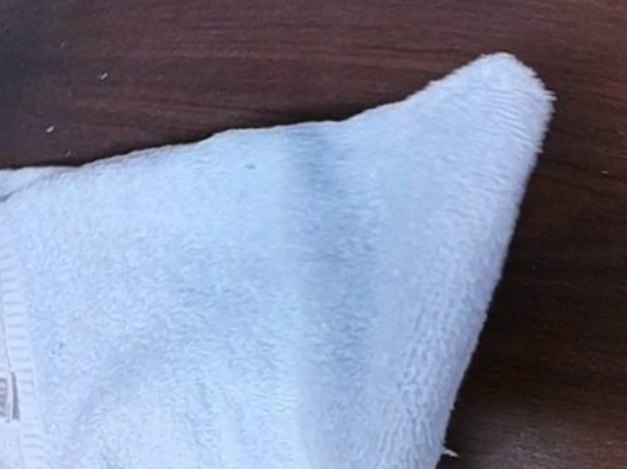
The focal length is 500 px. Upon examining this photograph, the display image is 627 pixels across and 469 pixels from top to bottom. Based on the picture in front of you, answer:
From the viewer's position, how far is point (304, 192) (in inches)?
6.90

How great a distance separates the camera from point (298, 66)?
0.203m

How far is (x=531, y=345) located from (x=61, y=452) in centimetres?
22.5

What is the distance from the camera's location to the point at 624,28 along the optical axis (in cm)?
15.5

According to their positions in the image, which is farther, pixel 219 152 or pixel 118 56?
pixel 118 56

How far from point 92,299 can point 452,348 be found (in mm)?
172

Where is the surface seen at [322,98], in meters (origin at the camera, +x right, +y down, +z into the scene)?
(0.003, -0.055, 0.197)

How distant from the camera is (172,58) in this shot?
230 mm

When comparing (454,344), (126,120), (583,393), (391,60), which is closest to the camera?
(454,344)

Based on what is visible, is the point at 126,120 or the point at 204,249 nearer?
the point at 204,249

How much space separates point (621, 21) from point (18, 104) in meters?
0.334

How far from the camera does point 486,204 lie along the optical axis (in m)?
0.125

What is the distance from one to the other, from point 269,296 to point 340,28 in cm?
11.5

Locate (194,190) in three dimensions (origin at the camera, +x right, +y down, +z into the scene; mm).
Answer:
(-48, -18, 195)

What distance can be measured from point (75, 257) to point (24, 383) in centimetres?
8.0

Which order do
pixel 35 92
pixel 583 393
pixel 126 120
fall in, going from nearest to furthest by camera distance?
pixel 583 393, pixel 126 120, pixel 35 92

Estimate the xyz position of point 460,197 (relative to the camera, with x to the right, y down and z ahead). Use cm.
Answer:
(3.9, -1.0, 12.9)

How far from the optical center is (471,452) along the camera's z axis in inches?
6.28

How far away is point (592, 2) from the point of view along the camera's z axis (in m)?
0.161

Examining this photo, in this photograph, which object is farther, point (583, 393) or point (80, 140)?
point (80, 140)

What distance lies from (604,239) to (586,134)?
0.128ft

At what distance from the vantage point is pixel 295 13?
20.7 cm

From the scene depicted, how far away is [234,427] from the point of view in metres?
0.179
